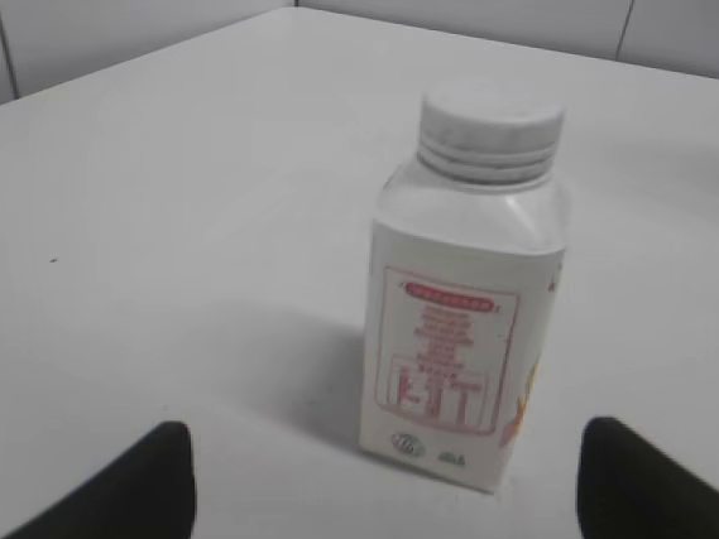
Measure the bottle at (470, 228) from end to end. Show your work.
True size ≈ 12.7 cm
Edge pixels: (413, 465), (506, 86)
Size in pixels = √((506 - 413)² + (465 - 86)²) = 390 px
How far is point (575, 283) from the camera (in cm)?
32.3
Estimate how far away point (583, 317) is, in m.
0.299
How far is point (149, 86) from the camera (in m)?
0.516
